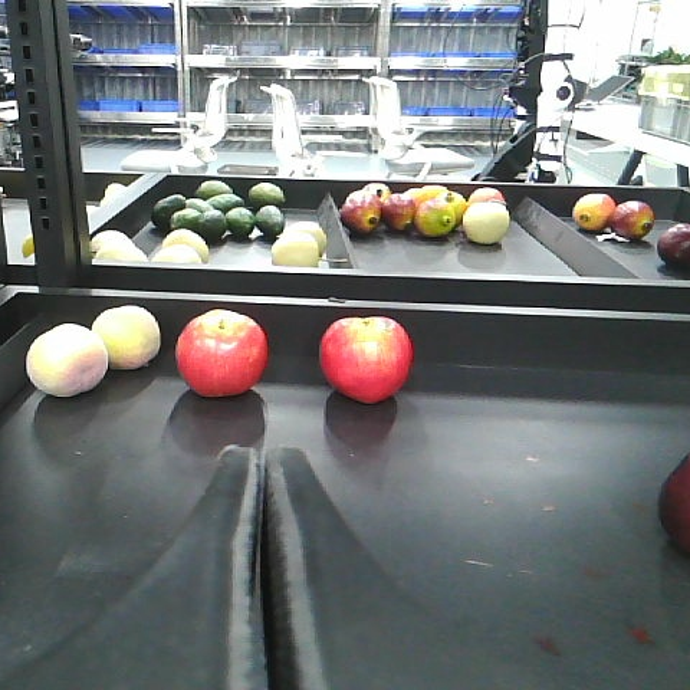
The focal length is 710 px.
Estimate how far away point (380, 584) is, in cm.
7.8
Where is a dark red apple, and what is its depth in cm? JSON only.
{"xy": [682, 243], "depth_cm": 117.9}
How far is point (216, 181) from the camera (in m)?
1.578
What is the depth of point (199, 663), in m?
0.061
